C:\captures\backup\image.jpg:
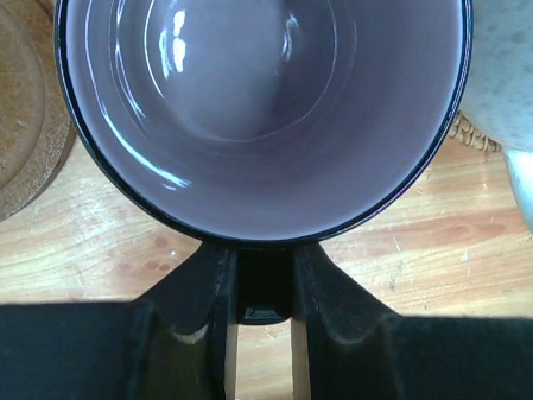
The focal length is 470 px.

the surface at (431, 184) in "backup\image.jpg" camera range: 21.8 centimeters
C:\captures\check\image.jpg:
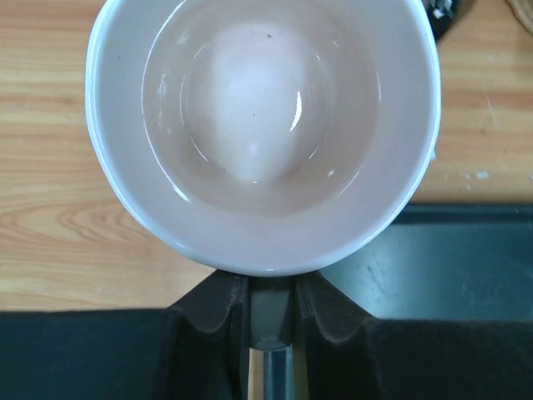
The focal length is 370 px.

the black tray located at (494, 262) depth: 25.4 centimeters
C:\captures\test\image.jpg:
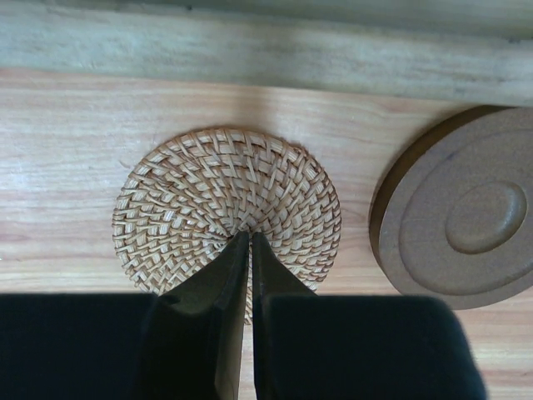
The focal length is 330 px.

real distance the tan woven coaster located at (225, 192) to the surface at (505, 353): 21.8 centimeters
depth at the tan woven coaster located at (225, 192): 14.3 centimeters
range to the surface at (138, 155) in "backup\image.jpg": 10.5 centimeters
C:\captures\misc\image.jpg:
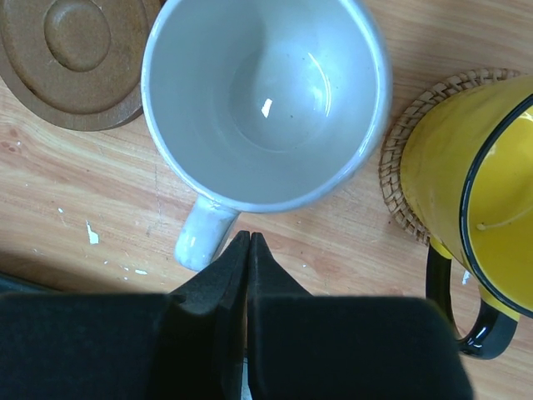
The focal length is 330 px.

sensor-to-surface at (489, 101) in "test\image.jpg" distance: 8.6 centimeters
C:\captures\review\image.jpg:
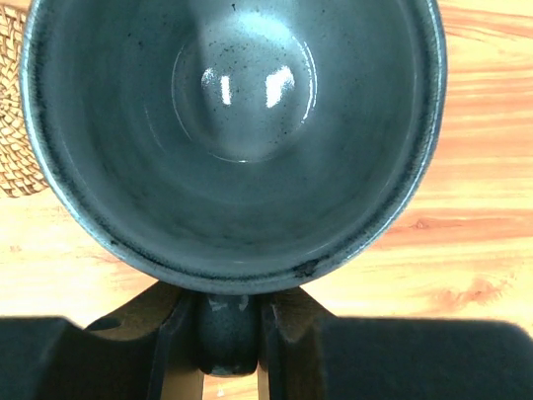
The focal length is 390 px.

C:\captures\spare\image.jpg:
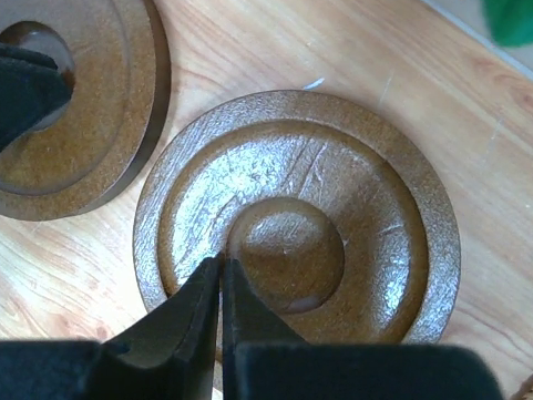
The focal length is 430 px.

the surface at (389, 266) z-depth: 13.8 centimeters
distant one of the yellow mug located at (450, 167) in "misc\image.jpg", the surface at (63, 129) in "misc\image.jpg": the surface at (63, 129) in "misc\image.jpg"
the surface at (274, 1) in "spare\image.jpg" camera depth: 14.5 centimeters
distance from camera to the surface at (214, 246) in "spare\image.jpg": 15.1 centimeters
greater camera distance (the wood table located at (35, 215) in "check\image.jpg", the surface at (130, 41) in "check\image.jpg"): the wood table located at (35, 215) in "check\image.jpg"
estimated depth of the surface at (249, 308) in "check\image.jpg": 9.6 centimeters
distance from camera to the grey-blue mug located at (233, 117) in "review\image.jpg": 11.9 centimeters
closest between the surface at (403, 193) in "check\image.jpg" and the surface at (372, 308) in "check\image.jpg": the surface at (403, 193) in "check\image.jpg"
